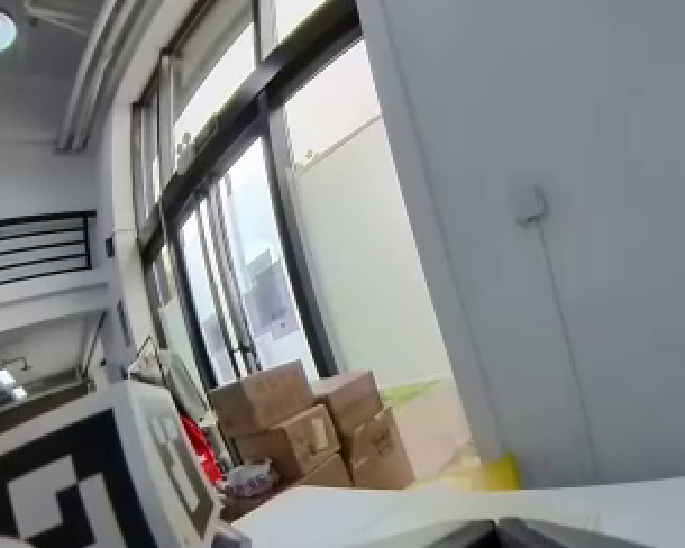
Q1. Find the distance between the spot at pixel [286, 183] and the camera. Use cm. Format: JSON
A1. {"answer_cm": 205.3}

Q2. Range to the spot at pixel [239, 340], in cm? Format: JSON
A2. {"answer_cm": 251.8}

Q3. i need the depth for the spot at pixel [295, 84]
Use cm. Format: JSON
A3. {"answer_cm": 202.4}

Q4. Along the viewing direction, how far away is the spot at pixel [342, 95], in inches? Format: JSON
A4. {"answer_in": 70.5}

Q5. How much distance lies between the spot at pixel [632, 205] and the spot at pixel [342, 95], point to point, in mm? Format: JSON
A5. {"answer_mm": 1535}

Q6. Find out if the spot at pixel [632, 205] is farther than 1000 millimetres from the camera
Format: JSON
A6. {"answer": false}

